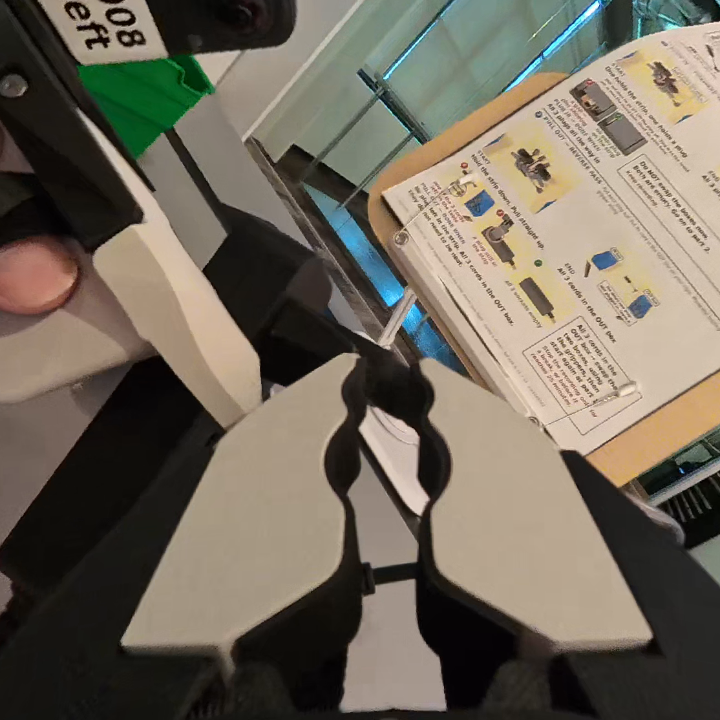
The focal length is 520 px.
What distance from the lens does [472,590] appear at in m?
0.067

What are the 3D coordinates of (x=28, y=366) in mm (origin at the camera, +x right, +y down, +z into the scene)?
(-77, 2, 128)

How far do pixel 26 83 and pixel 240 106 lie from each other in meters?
3.637

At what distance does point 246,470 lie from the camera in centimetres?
9.1

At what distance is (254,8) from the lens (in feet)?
0.613

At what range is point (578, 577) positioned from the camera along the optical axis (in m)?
0.068

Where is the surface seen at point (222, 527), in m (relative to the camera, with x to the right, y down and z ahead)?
(-0.021, 0.026, 0.080)

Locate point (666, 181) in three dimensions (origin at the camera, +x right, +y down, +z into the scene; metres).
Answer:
(0.261, -0.149, 0.434)

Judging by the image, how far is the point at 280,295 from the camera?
0.474 feet

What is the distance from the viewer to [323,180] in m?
4.304

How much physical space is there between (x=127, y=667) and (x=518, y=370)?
38.9cm

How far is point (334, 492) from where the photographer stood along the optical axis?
0.289 feet

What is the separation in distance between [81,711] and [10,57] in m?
0.130

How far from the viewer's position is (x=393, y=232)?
1.541 ft

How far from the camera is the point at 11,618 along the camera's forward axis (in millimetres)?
169
